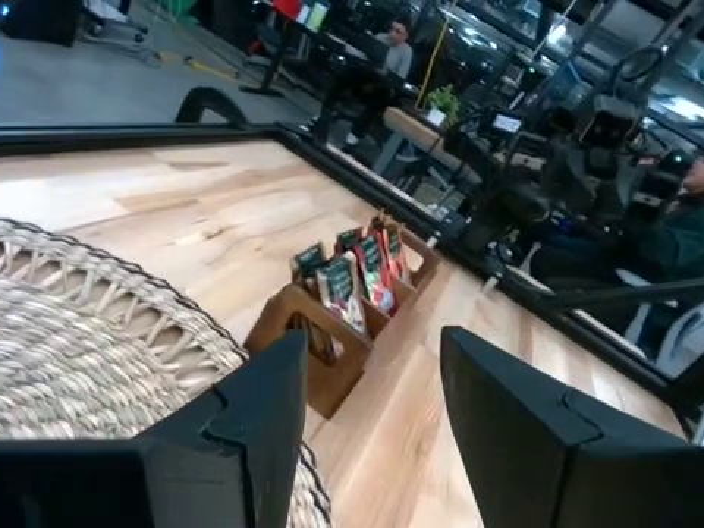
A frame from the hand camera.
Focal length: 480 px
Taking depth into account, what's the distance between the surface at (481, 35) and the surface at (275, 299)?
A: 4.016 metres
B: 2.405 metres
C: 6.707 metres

A: 4.016 metres

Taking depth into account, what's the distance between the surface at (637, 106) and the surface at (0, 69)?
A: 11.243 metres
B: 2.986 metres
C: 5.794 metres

B: 2.986 metres

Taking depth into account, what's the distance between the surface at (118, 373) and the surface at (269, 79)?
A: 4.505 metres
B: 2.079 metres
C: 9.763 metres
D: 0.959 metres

A: 4.505 metres

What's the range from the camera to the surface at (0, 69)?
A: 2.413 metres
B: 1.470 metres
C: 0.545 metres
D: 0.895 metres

A: 2.413 metres

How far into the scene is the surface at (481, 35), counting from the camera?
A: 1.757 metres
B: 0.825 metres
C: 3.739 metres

C: 3.739 metres

